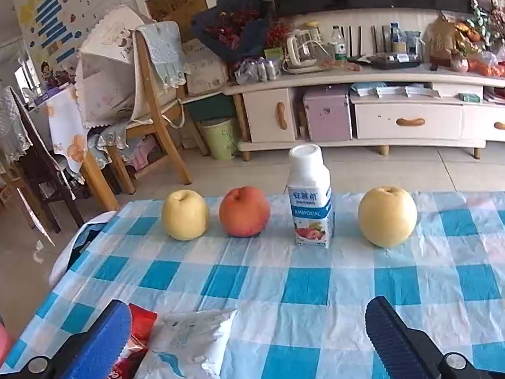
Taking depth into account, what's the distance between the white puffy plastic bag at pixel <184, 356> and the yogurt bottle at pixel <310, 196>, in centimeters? 22.8 centimeters
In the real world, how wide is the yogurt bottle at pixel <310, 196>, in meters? 0.052 meters
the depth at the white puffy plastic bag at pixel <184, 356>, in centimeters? 25.0 centimeters
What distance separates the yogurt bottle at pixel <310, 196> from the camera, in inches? 13.6 inches
